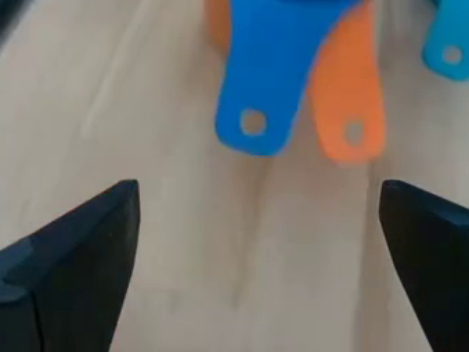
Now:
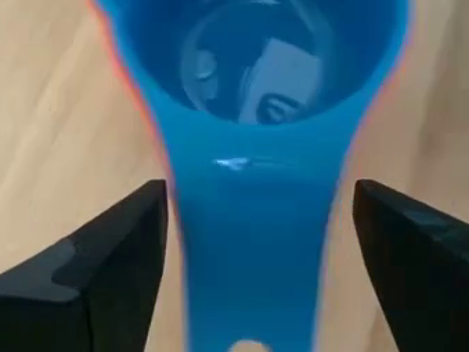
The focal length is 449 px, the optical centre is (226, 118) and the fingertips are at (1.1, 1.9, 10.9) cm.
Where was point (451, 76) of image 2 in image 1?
[390, 32]
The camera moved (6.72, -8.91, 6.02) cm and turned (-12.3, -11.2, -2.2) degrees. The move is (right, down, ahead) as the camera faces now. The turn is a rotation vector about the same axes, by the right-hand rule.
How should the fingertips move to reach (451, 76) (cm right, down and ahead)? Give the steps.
Same point in image 1: (390, 32)
Lens distortion: small
Without the rotation = (390, 32) rotated by (12.3, 11.2, 2.2) degrees = (522, -80)
Shift in y = -80 - 76 = -156 px
Pixels from centre = -80 - 118 = -198 px
Depth = (focal length * move down - pixels from centre * move ahead) / shift = (449 * (-8.91) - (-198) * 6.02) / (-156) = (-4000.59 - (-1191.96)) / (-156) = -2808.63 / (-156) = 18.0 cm
Right of the camera = (x - centre x) * depth / focal length = (451 - 226) * 18.0 / 449 = 9.0 cm
Down from the camera = (y - centre y) * depth / focal length = (76 - 118) * 18.0 / 449 = -1.7 cm
Offset = (right, down, depth) - fingertips = (9.0, -1.7, 18.0) - (1.1, 1.9, 10.9) = (7.9, -3.6, 7.1) cm
Would the fingertips close on that exact spot? no
